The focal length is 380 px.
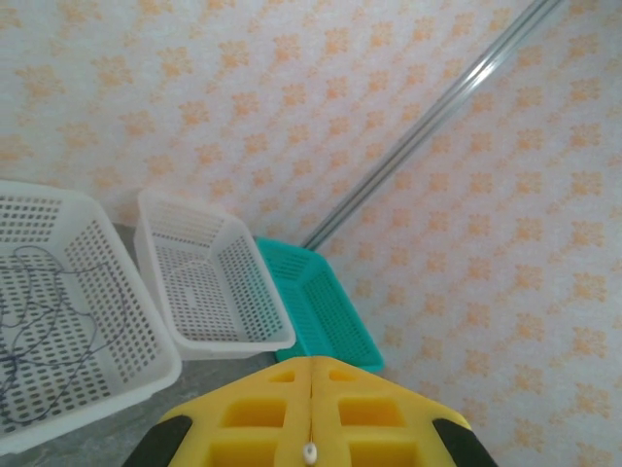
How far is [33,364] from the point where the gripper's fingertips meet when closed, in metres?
0.54

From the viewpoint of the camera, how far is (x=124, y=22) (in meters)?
0.53

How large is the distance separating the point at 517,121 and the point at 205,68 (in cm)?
63.5

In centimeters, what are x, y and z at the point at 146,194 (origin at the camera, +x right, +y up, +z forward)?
(-30.1, 7.6, 71.8)

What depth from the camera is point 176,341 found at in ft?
1.75

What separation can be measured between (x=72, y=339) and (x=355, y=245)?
0.67 meters

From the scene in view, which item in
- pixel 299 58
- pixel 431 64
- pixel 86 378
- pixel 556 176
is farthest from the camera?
pixel 431 64

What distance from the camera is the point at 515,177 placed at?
77.9cm

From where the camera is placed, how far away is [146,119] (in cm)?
63.8

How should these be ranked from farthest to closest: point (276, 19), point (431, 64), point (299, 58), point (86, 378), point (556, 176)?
point (431, 64), point (556, 176), point (299, 58), point (276, 19), point (86, 378)

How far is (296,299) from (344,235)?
212mm

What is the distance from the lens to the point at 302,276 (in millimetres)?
1049

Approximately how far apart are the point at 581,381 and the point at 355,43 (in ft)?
2.34

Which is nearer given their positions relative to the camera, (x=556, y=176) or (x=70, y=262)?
(x=70, y=262)

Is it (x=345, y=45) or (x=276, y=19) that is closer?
(x=276, y=19)

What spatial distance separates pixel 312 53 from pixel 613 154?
0.57 meters

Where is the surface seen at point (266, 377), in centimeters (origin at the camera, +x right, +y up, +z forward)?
(-0.8, -3.0, 8.0)

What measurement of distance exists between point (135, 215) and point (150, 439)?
0.79 m

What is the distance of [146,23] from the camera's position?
1.762 feet

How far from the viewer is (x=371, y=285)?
0.95 meters

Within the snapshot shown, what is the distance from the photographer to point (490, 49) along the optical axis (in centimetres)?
83.5

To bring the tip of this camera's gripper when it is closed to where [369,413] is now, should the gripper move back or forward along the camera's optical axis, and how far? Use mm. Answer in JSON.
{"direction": "back", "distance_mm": 21}

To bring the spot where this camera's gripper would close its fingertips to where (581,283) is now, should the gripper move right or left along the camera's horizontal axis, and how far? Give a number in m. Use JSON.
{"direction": "right", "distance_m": 0.488}

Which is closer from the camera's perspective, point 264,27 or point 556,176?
point 264,27

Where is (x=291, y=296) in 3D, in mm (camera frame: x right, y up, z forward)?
(-40, -161, 1002)

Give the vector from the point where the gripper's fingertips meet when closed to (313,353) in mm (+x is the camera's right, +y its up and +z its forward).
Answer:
(16, -245, 805)

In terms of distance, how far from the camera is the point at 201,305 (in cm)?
75.5
